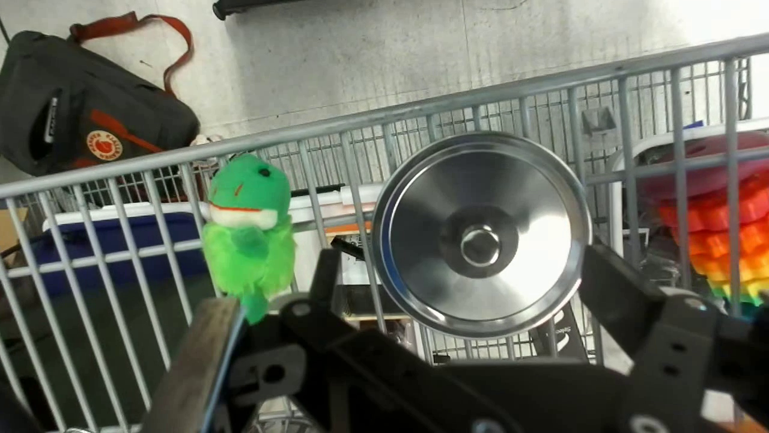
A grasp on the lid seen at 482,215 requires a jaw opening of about 10.6cm.
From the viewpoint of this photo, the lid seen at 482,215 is 21.5cm away.
